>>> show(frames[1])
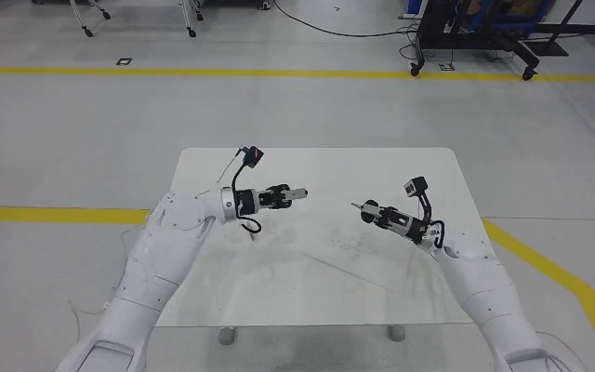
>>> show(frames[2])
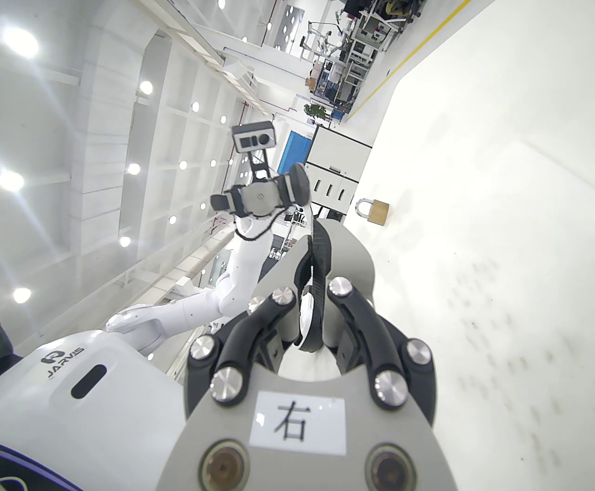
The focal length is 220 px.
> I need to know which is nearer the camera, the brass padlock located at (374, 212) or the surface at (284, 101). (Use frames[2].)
brass padlock located at (374, 212)
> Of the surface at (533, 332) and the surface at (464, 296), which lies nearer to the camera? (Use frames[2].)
surface at (533, 332)
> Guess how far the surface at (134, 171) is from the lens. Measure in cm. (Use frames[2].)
356.1
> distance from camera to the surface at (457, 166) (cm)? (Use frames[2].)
26.2
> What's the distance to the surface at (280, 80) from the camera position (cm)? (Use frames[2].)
498.8
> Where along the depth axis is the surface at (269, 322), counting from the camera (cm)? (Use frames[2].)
7.9
